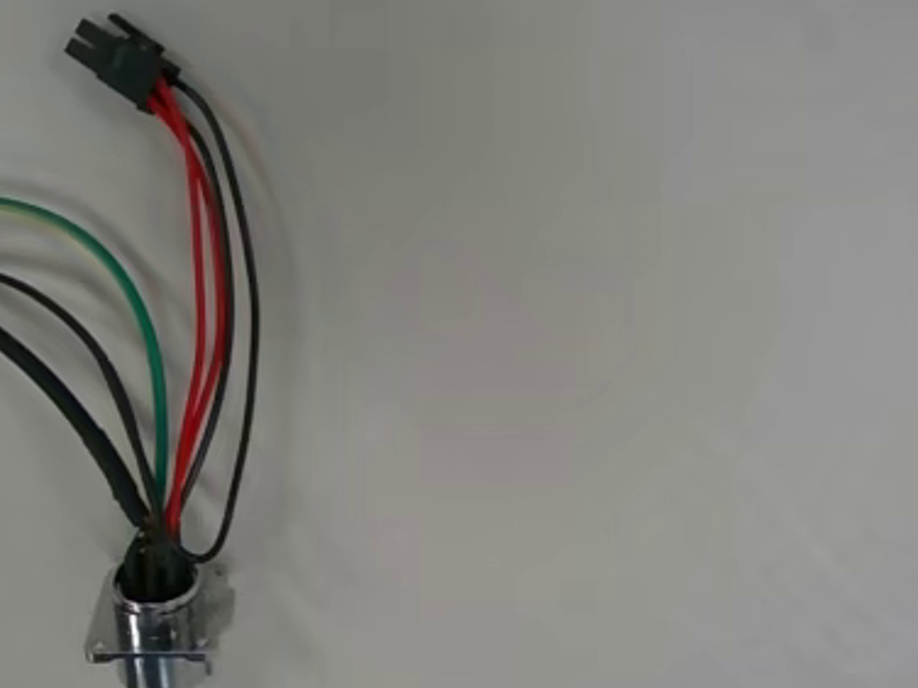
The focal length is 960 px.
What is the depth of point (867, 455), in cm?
23.1
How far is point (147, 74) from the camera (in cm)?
23.2
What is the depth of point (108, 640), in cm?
22.9
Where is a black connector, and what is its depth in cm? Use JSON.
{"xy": [135, 64], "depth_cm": 23.1}
